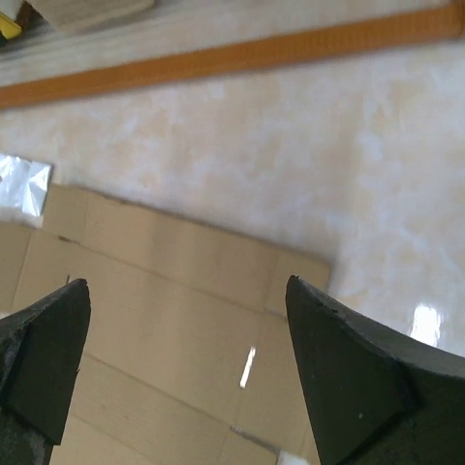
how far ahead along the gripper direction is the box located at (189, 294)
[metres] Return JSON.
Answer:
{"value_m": 0.079}
